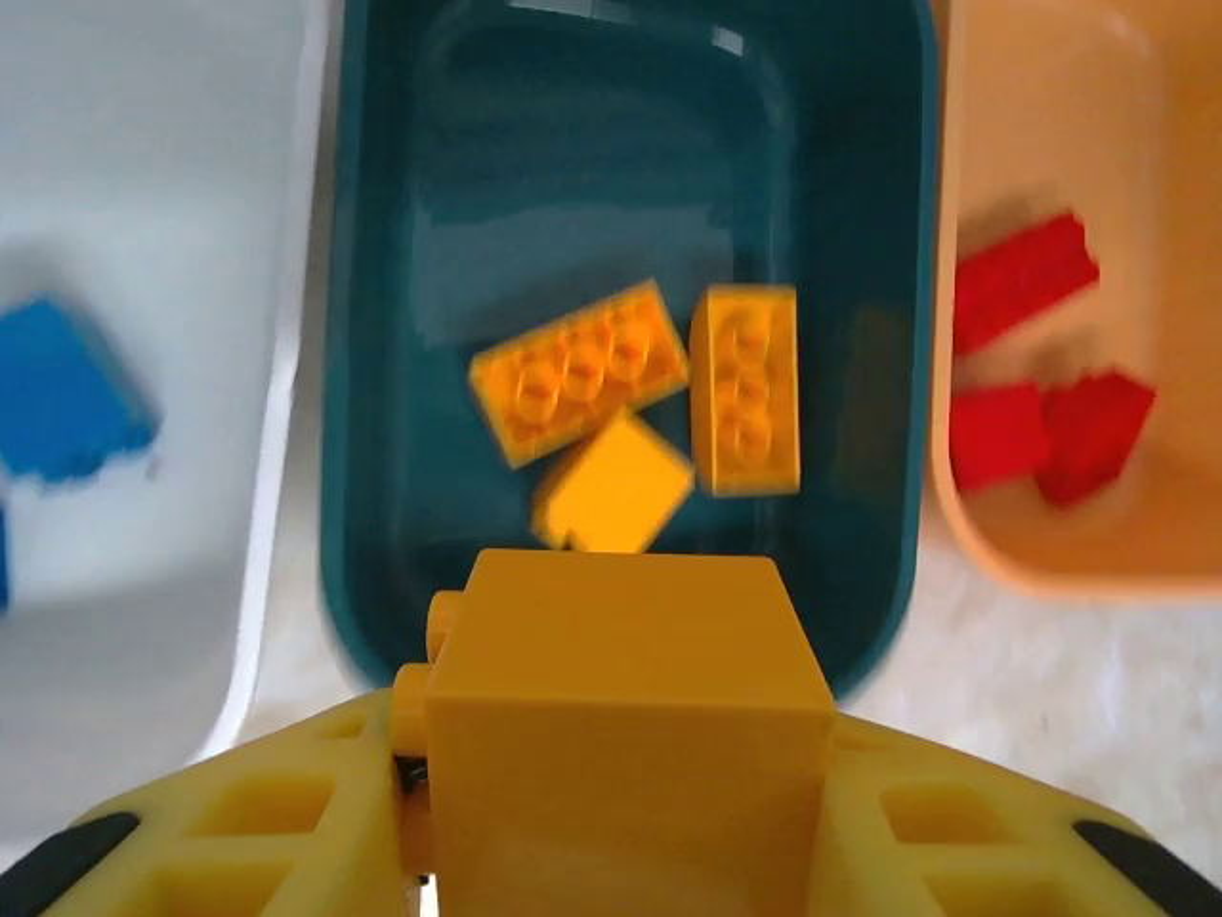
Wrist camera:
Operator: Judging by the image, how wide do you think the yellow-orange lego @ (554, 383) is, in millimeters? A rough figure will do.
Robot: Roughly 34 millimeters.
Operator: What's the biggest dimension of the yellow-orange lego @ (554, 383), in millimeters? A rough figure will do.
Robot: Roughly 66 millimeters.
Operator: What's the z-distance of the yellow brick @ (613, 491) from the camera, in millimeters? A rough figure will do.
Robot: Roughly 228 millimeters.
